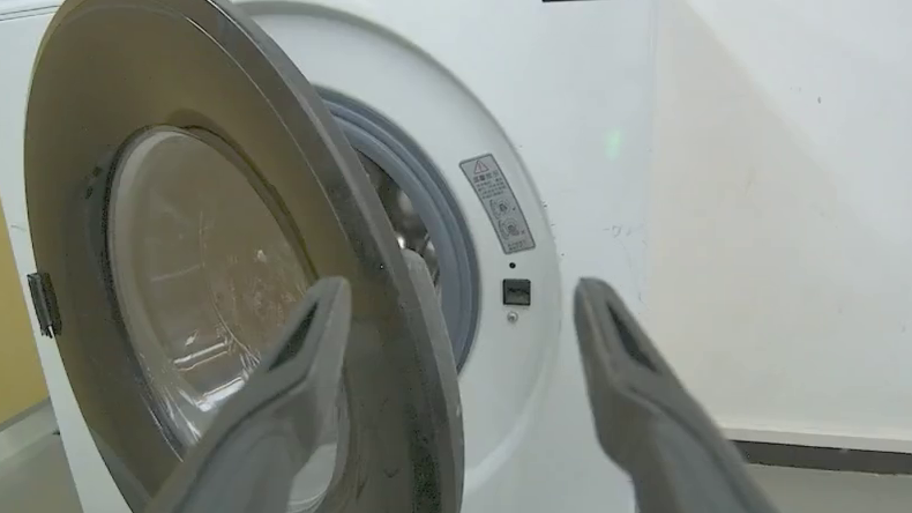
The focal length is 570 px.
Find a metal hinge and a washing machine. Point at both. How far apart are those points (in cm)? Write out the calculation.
Metal hinge: at (40, 287), depth ≈ 51.6 cm
Washing machine: at (312, 44), depth ≈ 44.4 cm
Offset in the image plane ≈ 33.1 cm
Depth offset = 51.6 - 44.4 = 7.2 cm
Total distance = √(offset in the image plane² + depth offset²) = √(33.1² + 7.2²) = 33.9 cm
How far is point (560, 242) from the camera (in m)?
0.42
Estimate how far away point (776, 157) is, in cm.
81.9
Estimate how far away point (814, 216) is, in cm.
82.8
